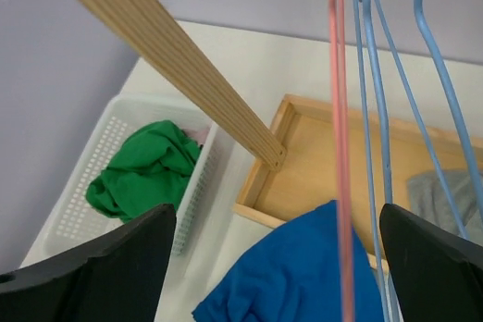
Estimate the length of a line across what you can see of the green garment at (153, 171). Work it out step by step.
Physical size ≈ 18.9 cm
Edges: (117, 216), (184, 134)
Apparent size = √((184 − 117)² + (216 − 134)²) = 106 px
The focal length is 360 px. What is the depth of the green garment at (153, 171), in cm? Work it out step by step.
Distance = focal length × physical size ÷ apparent size = 360 × 18.9 ÷ 106 = 64.2 cm
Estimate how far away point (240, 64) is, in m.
0.798
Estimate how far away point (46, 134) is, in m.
0.791
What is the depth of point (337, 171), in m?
0.624
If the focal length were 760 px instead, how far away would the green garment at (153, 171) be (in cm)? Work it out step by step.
Distance = focal length × physical size ÷ apparent size = 760 × 18.9 ÷ 106 = 135.5 cm
